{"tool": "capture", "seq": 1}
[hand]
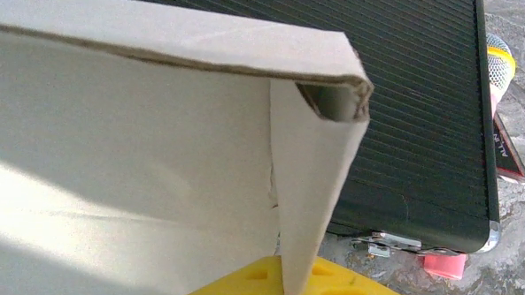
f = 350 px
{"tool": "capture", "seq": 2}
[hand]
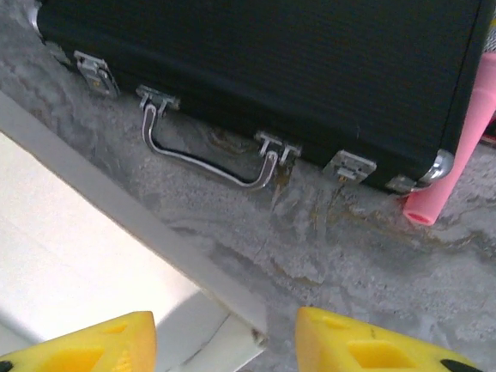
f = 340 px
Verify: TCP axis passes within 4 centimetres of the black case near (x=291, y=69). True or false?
false

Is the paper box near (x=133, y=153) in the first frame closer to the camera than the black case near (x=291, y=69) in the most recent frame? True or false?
true

